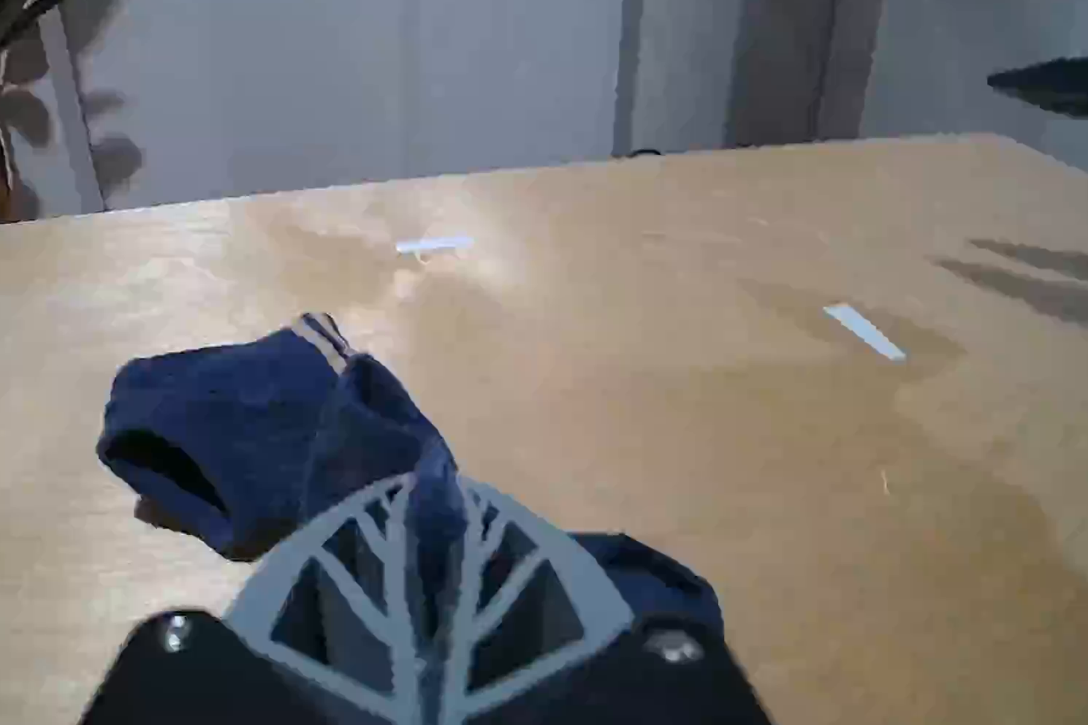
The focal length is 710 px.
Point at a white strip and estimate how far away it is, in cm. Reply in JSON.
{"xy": [847, 318], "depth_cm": 32.2}
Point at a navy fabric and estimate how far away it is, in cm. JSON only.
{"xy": [237, 443], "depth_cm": 22.0}
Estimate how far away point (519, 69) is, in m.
1.69
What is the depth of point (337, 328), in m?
0.32
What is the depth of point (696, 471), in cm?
24.1
